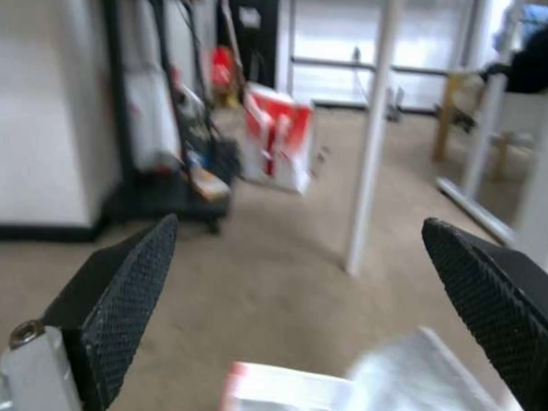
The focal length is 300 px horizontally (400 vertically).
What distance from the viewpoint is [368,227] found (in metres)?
1.113

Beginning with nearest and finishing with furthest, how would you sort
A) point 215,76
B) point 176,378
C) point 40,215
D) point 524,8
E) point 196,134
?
point 176,378 < point 40,215 < point 524,8 < point 196,134 < point 215,76

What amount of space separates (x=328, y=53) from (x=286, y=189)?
5.859 ft

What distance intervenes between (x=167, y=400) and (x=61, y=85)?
2.150 ft

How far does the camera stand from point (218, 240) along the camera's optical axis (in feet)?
3.195

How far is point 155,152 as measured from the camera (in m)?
1.056

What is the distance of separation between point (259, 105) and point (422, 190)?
2.765 feet

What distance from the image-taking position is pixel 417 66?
2828 mm

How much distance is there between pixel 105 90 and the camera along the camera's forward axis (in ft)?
3.203

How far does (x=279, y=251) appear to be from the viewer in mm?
959

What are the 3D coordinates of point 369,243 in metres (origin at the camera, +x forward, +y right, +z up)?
(1.032, 0.329, -0.098)

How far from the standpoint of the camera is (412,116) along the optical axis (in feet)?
9.471

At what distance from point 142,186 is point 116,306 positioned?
107.6 centimetres

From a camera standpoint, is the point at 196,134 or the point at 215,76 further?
the point at 215,76

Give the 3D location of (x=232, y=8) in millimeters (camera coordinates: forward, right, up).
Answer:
(2499, -346, 1231)

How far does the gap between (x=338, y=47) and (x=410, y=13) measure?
0.670 m

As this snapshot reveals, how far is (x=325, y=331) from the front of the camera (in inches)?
27.54

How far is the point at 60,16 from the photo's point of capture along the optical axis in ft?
2.450

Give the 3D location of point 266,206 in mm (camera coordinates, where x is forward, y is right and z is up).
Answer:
(1196, -30, -2)

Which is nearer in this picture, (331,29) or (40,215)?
(40,215)

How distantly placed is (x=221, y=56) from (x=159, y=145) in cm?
147.0

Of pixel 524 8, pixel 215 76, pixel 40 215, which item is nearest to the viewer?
pixel 40 215

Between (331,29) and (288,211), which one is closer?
(288,211)
